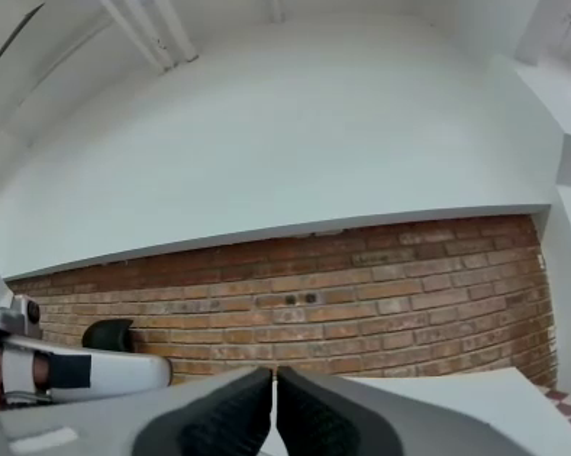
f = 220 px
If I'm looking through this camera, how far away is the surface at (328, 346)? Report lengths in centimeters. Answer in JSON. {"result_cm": 68}
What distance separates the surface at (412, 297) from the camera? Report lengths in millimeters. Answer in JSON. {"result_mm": 705}
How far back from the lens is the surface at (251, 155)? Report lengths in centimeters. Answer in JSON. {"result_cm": 87}
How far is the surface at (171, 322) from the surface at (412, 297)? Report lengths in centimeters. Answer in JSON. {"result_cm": 95}
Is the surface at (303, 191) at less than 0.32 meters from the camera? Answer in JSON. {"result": false}
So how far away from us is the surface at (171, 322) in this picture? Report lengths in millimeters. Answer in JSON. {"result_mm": 788}
